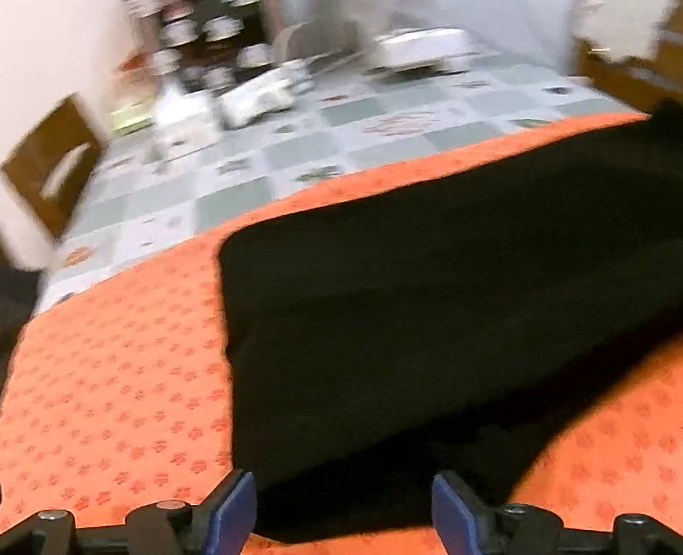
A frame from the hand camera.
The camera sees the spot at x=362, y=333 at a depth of 35 centimetres.
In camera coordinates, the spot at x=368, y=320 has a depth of 36 centimetres.
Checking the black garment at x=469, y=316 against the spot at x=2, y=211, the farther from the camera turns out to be the spot at x=2, y=211.
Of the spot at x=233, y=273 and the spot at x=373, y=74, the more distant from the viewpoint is the spot at x=373, y=74.
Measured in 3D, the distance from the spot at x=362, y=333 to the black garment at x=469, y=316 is 7 centimetres.
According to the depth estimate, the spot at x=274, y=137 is 78 centimetres from the camera.
